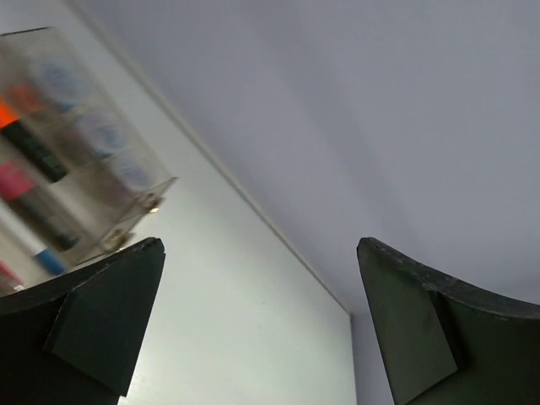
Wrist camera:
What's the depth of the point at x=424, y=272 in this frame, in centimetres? 9.8 cm
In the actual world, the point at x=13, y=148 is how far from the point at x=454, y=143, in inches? 27.3 in
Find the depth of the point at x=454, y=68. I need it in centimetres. 54.4 cm
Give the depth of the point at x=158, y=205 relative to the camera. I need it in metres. 0.440 m
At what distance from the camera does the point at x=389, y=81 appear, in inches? 22.2 in
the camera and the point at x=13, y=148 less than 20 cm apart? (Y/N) N
